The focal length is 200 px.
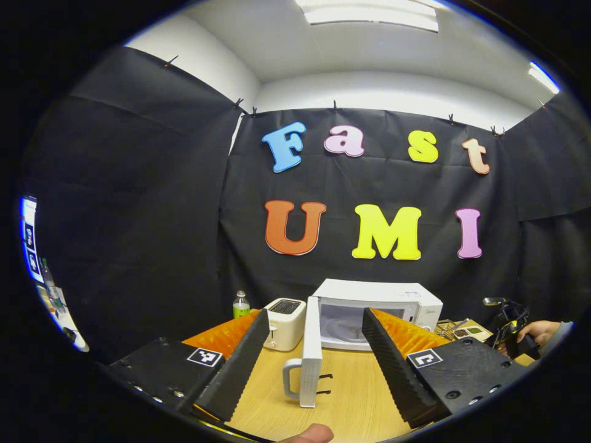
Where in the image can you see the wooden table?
(356, 400)

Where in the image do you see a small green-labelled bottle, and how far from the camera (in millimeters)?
(241, 304), 613 millimeters

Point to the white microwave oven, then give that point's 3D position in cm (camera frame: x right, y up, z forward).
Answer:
[373,291], at (26.5, -27.9, 60.1)

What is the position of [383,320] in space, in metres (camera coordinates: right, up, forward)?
(0.062, -0.083, 0.116)

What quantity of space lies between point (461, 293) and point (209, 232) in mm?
1410

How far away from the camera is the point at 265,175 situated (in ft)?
3.58

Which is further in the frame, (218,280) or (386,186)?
(218,280)

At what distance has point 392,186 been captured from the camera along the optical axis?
2.974 feet

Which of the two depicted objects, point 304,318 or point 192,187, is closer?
point 304,318

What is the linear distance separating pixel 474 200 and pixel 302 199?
97.3cm

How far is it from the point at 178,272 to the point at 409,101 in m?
1.91

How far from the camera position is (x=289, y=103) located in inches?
62.17

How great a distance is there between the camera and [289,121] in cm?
110.9

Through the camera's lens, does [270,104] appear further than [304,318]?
Yes

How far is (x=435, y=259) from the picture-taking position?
0.77 m

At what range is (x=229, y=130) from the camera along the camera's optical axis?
3.515 ft

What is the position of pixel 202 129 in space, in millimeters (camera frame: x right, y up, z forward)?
(-540, 575, 900)

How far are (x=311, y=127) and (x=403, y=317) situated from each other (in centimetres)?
118.4

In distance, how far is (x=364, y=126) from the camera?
3.240 ft

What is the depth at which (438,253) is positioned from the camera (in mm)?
771
